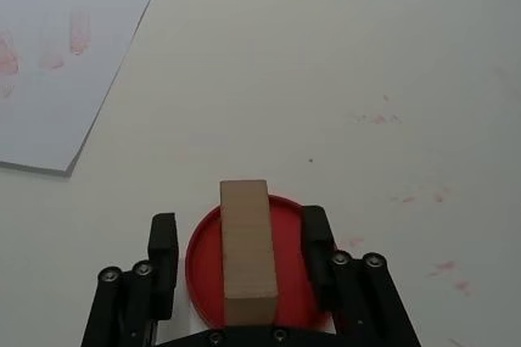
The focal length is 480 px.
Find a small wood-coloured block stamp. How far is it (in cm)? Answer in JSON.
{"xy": [245, 267], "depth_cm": 15.2}
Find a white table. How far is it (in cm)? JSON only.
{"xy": [360, 55], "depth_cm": 29.6}
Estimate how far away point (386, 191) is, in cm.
23.2
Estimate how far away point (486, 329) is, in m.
0.190
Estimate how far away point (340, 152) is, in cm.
24.7
